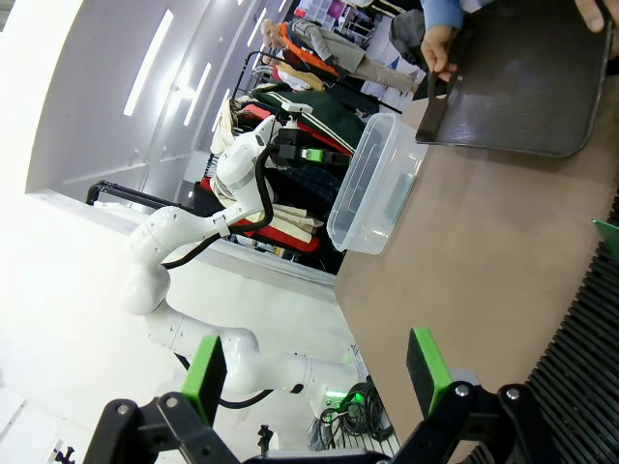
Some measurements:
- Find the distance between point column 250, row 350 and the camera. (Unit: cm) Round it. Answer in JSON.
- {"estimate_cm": 93}
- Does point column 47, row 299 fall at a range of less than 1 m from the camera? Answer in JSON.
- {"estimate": false}
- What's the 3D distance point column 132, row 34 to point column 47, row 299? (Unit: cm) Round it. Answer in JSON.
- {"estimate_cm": 214}
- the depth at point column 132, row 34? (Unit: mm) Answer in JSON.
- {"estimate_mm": 2241}
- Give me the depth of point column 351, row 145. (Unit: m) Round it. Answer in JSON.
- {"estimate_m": 1.82}
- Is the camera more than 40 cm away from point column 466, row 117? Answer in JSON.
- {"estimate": true}
